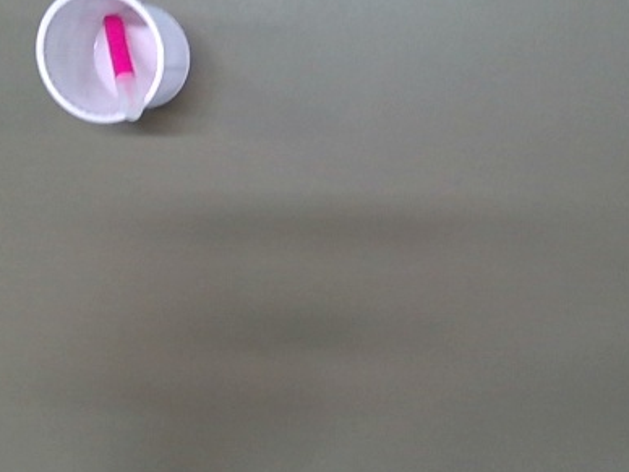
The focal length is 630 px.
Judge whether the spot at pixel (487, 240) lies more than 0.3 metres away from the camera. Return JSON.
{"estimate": true}
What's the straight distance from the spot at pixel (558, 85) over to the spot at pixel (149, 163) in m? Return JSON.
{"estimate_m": 0.344}
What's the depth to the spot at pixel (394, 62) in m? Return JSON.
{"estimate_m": 0.518}
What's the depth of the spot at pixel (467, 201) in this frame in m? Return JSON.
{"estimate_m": 0.546}
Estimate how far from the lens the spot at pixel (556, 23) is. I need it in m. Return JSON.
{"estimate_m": 0.509}
